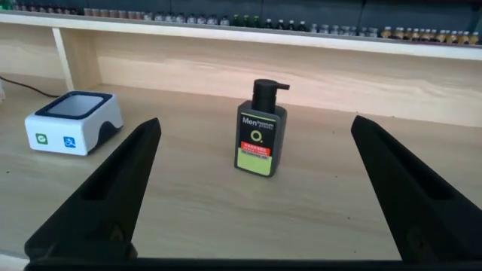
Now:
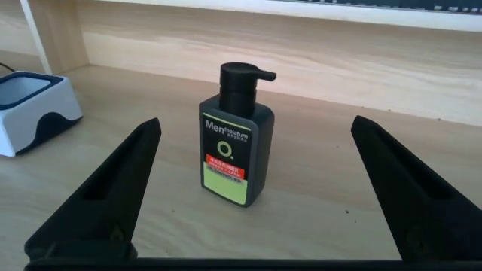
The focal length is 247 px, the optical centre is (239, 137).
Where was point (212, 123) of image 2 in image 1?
[248, 119]
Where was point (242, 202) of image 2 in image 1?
[267, 173]
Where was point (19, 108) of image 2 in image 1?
[90, 118]
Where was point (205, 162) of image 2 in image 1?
[239, 148]
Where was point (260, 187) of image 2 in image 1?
[277, 164]
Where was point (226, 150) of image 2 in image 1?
[257, 137]
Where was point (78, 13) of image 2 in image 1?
[96, 41]
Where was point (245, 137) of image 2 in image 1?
[272, 126]
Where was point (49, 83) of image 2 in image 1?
[102, 99]
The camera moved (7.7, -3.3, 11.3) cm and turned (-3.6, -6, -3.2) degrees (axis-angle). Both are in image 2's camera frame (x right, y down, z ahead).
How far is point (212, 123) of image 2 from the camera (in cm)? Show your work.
Match in image 1: (248, 119)
Lens distortion: small
Without the rotation = (248, 119) rotated by (3.6, 6, 3.2) degrees = (276, 104)
Disparity in x = 276 - 212 = 64 px
Pixels from centre = 276 - 239 = 37 px
Depth = (focal length · move right - pixels from centre · move ahead) / disparity = (247 · 7.7 - 37 · 11.3) / 64 = (1901.9 - 418.1) / 64 = 1483.8 / 64 = 23.2 cm
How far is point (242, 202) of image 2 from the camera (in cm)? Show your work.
Match in image 1: (267, 173)
Lens distortion: small
Without the rotation = (267, 173) rotated by (3.6, 6, 3.2) degrees = (292, 160)
Disparity in x = 292 - 242 = 50 px
Pixels from centre = 292 - 239 = 53 px
Depth = (focal length · move right - pixels from centre · move ahead) / disparity = (247 · 7.7 - 53 · 11.3) / 50 = (1901.9 - 598.9) / 50 = 1303 / 50 = 26.1 cm
